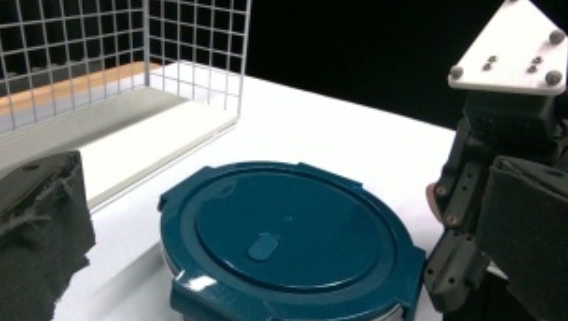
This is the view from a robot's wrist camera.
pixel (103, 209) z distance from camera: 33.1 cm.
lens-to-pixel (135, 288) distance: 26.5 cm.
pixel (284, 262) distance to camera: 21.1 cm.
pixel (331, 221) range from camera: 24.9 cm.
